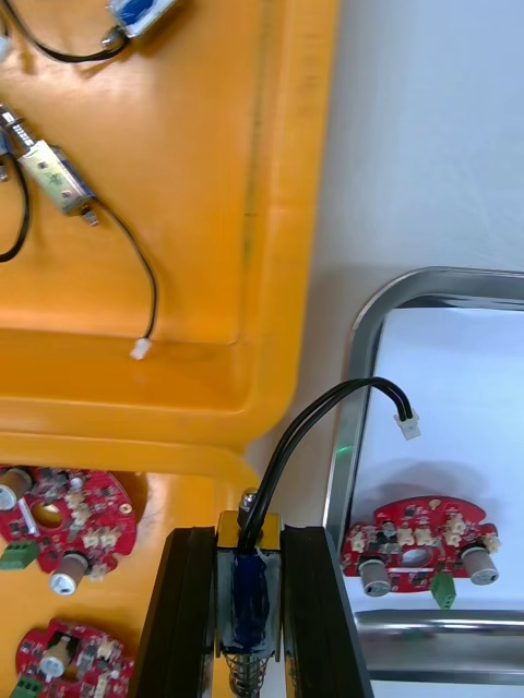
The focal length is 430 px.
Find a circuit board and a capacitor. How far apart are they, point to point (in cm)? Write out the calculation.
Circuit board: pixel (412, 543), depth ≈ 24.9 cm
Capacitor: pixel (373, 578), depth ≈ 25.1 cm
Gap across the image ≈ 3.1 cm
Depth gap = 25.1 − 24.9 = 0.2 cm
Straight-line distance = √(gap across the image² + depth gap²) = √(3.1² + 0.2²) = 3.1 cm
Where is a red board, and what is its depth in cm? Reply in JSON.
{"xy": [97, 517], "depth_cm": 23.9}
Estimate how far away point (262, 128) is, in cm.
19.4
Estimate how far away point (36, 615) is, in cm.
27.8
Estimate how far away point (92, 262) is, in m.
0.210
